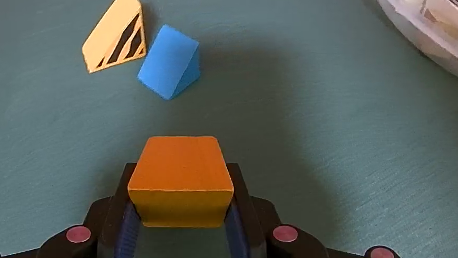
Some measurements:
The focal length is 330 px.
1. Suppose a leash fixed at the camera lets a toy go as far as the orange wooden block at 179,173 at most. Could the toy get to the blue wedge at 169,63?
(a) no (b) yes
a
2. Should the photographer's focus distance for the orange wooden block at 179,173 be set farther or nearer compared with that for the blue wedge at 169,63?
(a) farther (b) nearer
b
